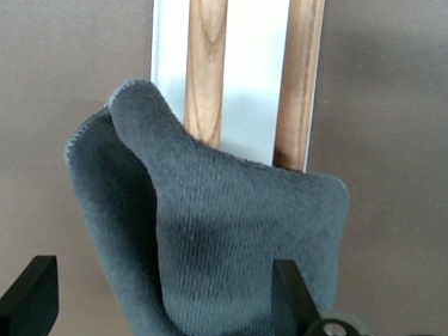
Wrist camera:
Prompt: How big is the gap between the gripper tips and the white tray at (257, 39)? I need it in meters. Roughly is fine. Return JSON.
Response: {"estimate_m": 0.18}

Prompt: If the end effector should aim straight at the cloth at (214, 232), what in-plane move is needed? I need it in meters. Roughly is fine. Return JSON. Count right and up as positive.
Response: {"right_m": 0.02, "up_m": 0.02}

